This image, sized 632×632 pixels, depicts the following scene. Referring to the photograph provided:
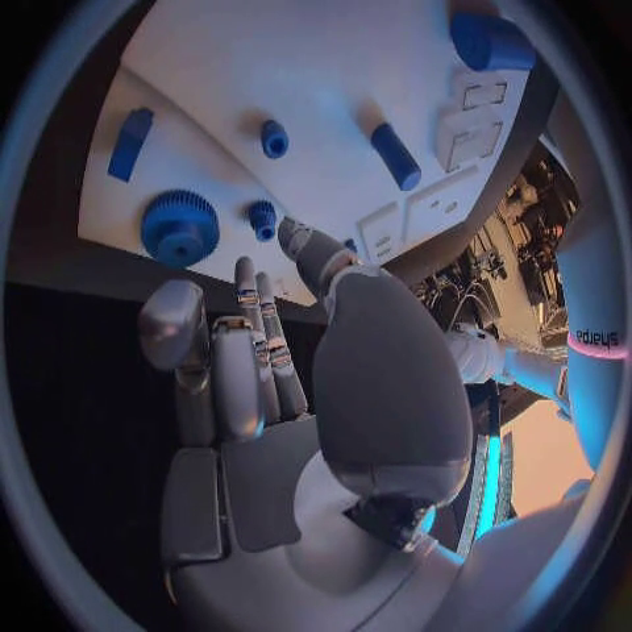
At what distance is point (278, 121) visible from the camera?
0.071 m

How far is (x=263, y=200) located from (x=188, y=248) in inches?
2.55

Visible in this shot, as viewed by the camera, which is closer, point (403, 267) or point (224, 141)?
point (224, 141)

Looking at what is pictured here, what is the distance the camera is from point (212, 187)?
0.325 ft

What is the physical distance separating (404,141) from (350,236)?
115mm

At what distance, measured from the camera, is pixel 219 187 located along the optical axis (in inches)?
3.99

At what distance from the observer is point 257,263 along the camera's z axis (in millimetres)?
199

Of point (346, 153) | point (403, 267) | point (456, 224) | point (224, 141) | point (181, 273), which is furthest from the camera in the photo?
point (403, 267)

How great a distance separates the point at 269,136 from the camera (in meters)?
0.067

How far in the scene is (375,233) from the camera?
0.211 meters

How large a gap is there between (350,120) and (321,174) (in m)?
0.039

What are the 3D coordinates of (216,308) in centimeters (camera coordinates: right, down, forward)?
(-15.5, -1.0, 26.7)

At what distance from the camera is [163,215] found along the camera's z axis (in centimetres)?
8.7

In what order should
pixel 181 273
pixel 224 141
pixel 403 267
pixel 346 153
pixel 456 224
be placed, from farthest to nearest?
pixel 403 267
pixel 456 224
pixel 181 273
pixel 346 153
pixel 224 141

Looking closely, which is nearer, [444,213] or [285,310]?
[444,213]

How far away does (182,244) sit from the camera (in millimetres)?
103

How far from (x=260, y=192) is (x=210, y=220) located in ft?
0.134

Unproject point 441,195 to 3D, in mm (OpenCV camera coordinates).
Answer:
(166, -123, 169)

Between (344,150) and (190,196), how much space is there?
0.353ft

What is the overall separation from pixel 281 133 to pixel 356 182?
0.083m

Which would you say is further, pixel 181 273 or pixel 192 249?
pixel 181 273

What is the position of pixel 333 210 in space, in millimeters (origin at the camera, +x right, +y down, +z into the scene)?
(21, -80, 155)

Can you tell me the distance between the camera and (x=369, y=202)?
158mm
